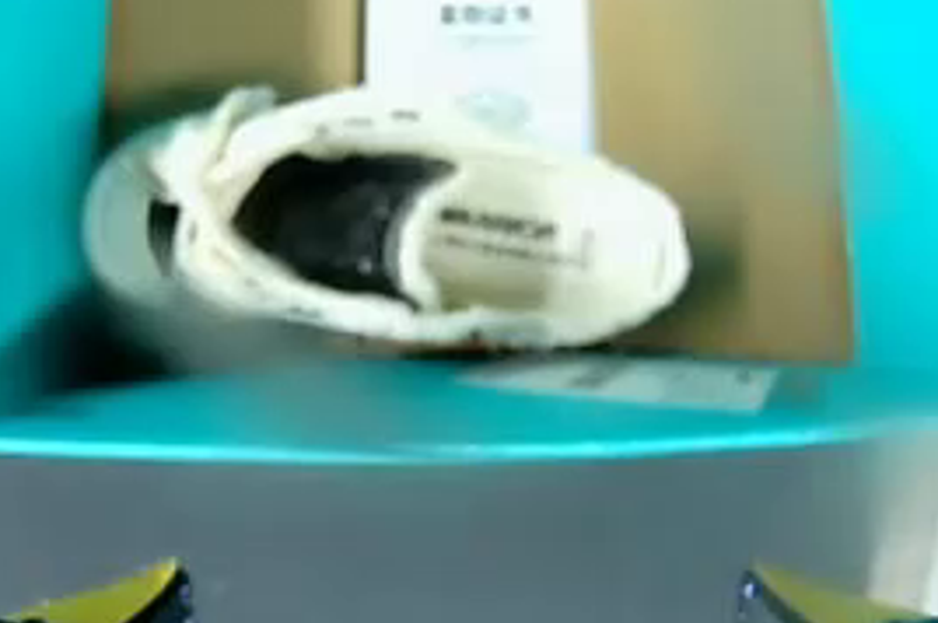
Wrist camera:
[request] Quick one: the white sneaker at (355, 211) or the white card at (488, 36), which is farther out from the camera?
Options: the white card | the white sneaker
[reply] the white card
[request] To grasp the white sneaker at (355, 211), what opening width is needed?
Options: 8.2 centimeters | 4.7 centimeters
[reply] 8.2 centimeters
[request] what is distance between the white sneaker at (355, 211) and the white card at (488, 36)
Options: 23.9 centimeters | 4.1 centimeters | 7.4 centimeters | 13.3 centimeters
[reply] 13.3 centimeters
